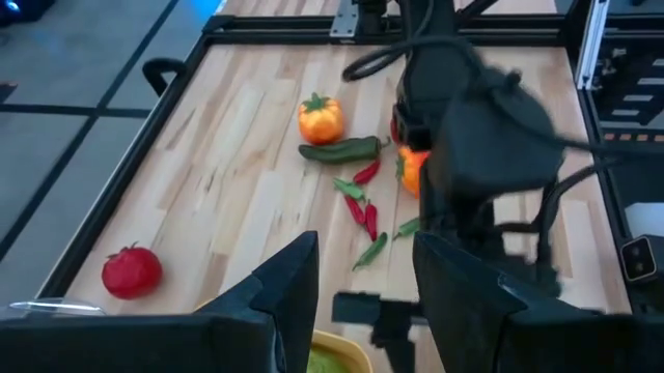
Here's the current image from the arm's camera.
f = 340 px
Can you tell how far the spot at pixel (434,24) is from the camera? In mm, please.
Approximately 281 mm.
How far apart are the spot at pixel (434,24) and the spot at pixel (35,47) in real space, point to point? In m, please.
Approximately 3.456 m.
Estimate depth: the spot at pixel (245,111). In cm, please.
Approximately 63.2 cm.
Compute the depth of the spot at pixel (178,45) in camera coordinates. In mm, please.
Approximately 2336 mm.
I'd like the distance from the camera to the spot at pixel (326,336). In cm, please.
Approximately 33.9 cm.
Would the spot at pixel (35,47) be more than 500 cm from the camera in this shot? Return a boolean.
False
